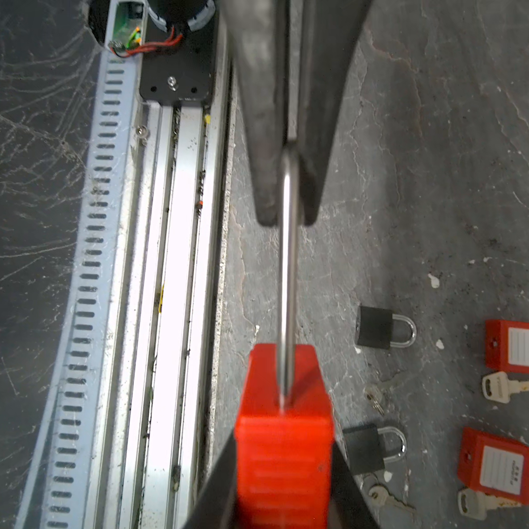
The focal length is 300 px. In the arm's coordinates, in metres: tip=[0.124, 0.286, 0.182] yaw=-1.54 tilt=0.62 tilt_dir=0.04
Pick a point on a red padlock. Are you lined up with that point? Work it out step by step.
Red padlock: pixel (285, 446)
Where the gripper would land if lowered straight down: (277, 440)
Gap right in the picture ≈ 0.001 m
Gap up in the picture ≈ 0.010 m
Picture right, in the arm's axes = (cos(yaw), sin(yaw)) = (cos(-1.54), sin(-1.54)) = (0.031, -1.000)
Picture up, in the arm's axes = (-sin(yaw), cos(yaw)) = (1.000, 0.031)
Move = gap right × picture right + gap up × picture up = 0.001 × (0.031, -1.000) + 0.010 × (1.000, 0.031) = (0.010, -0.001) m
Goal = tip + move = (0.124, 0.286) + (0.010, -0.001) = (0.134, 0.285) m
Distance to move = √(0.010² + (-0.001)²) = 0.010 m
Lined up (within 0.02 m)? 0.010 < 0.02, so yes
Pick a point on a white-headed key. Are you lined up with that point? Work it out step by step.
White-headed key: pixel (511, 386)
Where the gripper would land if lowered straight down: (277, 440)
Gap right in the picture ≈ 0.198 m
Gap up in the picture ≈ -0.019 m (measured in the arm's xy plane; from this camera angle, the point appears above the landing spot)
Picture right, in the arm's axes = (cos(yaw), sin(yaw)) = (cos(-1.54), sin(-1.54)) = (0.031, -1.000)
Picture up, in the arm's axes = (-sin(yaw), cos(yaw)) = (1.000, 0.031)
Move = gap right × picture right + gap up × picture up = 0.198 × (0.031, -1.000) + (-0.019) × (1.000, 0.031) = (-0.013, -0.199) m
Goal = tip + move = (0.124, 0.286) + (-0.013, -0.199) = (0.111, 0.087) m
Distance to move = √((-0.013)² + (-0.199)²) = 0.199 m
Lined up (within 0.02 m)? 0.199 ≥ 0.02, so no
